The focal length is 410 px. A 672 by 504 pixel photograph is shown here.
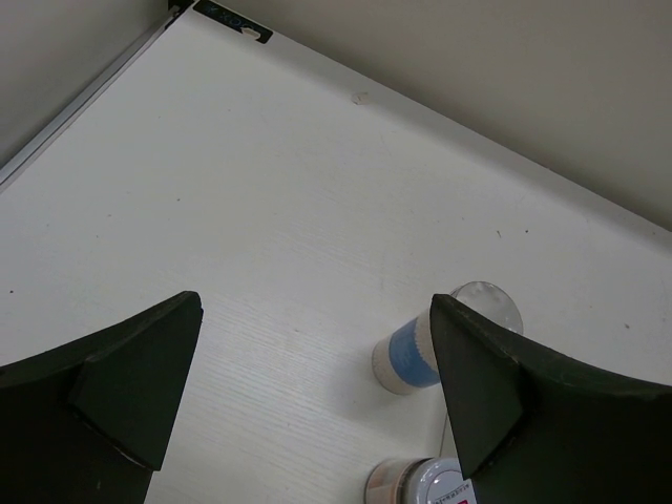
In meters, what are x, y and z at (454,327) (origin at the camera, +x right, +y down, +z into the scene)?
(0.037, 0.021, 0.121)

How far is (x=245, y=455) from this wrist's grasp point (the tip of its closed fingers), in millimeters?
248

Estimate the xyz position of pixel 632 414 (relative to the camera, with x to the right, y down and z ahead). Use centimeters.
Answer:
(3.7, 1.9, 4.9)

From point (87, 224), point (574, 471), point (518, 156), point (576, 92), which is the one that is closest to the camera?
point (574, 471)

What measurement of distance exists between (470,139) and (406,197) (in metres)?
0.17

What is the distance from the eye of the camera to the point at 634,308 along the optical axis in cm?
55.0

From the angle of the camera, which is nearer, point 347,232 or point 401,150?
point 347,232

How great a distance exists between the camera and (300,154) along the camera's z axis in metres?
0.50

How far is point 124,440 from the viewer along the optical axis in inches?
3.82

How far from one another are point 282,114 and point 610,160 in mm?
479

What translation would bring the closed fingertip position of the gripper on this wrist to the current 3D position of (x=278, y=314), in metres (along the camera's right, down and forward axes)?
(-0.042, 0.040, 0.251)

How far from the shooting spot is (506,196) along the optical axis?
0.57 metres

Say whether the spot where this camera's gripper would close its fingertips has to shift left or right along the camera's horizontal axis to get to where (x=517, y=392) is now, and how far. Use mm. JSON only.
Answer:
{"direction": "right", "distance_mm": 42}

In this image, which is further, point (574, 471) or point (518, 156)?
point (518, 156)

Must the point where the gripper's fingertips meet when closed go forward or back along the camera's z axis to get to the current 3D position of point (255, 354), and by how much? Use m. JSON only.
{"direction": "forward", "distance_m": 0.228}

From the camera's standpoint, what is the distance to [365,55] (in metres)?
0.59

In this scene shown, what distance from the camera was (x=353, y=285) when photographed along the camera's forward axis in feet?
1.44

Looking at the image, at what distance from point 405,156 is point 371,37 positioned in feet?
0.58

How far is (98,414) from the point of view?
0.09 meters

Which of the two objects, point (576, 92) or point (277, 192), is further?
point (576, 92)

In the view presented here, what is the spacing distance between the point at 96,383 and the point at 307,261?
35.2 cm

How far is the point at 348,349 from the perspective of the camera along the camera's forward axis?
0.41m

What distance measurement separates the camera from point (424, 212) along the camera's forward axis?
1.689 feet

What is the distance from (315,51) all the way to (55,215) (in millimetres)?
412

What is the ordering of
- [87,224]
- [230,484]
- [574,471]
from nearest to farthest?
[574,471], [230,484], [87,224]

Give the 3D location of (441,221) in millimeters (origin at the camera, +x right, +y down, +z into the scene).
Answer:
(142, -44, 518)

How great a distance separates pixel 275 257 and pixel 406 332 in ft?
0.52
